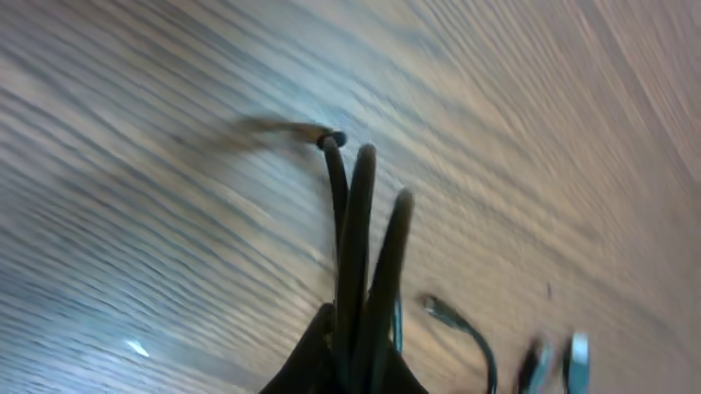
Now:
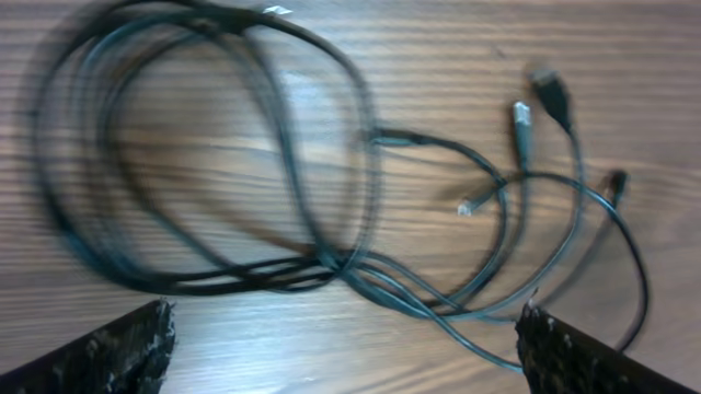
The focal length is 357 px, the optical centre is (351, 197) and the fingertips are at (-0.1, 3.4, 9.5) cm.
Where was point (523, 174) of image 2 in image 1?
out of view
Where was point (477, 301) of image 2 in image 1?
out of view
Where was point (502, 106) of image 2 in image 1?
[529, 337]
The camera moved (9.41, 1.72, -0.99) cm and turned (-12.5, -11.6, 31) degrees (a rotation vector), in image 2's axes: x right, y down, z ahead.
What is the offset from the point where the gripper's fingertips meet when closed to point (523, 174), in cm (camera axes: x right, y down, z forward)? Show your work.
In image 1: out of view, so can't triangulate
Estimated depth ≈ 25.7 cm
Right of the camera = (x - centre x) · depth / focal length = (523 - 351) · 25.7 / 357 = 12.4 cm
Down from the camera = (y - centre y) · depth / focal length = (174 - 197) · 25.7 / 357 = -1.7 cm
Offset = (right, down, depth) - fingertips = (12.4, -1.7, 25.7) - (-0.1, 3.4, 9.5) = (12.5, -5.1, 16.2) cm
Would the fingertips close on that exact spot? no
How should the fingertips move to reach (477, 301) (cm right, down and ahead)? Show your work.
In image 1: out of view, so can't triangulate
Estimated depth ≈ 27.3 cm
Right of the camera = (x - centre x) · depth / focal length = (477 - 351) · 27.3 / 357 = 9.6 cm
Down from the camera = (y - centre y) · depth / focal length = (301 - 197) · 27.3 / 357 = 8.0 cm
Offset = (right, down, depth) - fingertips = (9.6, 8.0, 27.3) - (-0.1, 3.4, 9.5) = (9.7, 4.6, 17.8) cm
Would the fingertips close on that exact spot? no
